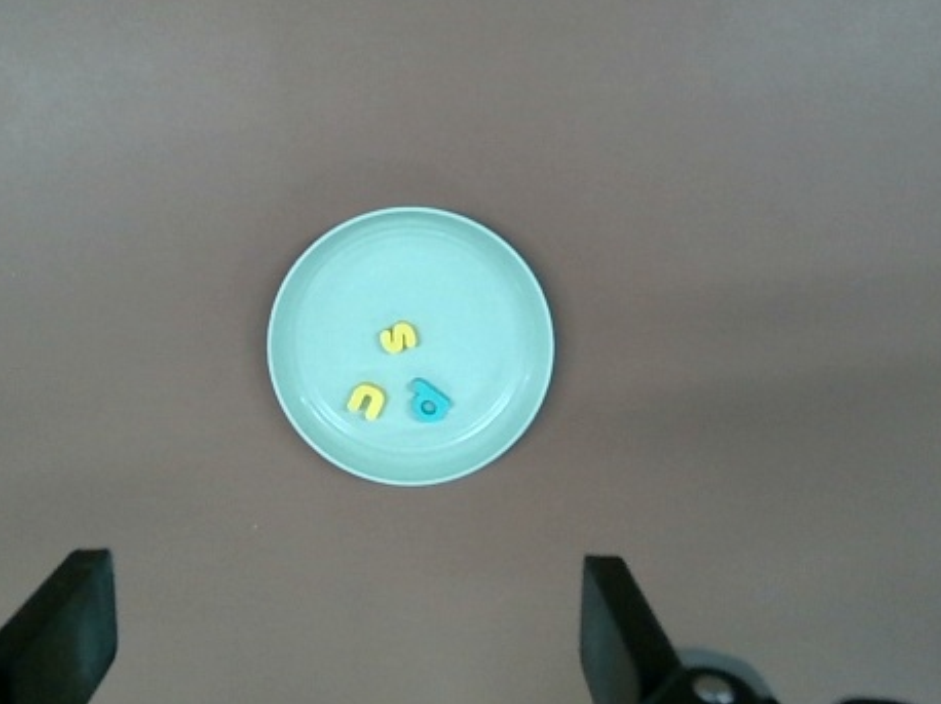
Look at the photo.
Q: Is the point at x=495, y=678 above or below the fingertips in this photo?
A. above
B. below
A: B
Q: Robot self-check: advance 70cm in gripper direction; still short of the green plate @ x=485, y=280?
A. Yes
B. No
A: B
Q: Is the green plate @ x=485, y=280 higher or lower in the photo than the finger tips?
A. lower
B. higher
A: B
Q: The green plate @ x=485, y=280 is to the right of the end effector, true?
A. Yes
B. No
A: A
